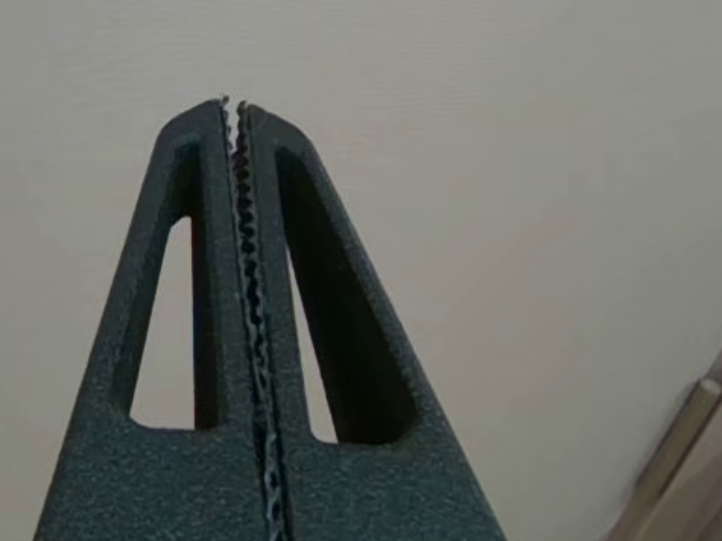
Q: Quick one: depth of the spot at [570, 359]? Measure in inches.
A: approx. 27.6 inches
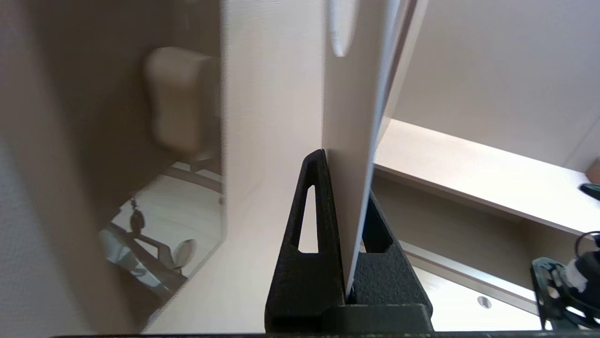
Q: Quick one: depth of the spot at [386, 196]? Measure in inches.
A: approx. 56.1 inches
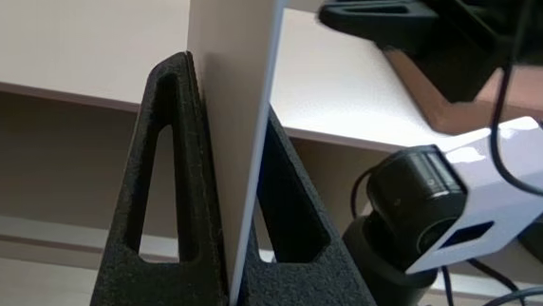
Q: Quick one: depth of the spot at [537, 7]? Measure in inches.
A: approx. 17.5 inches
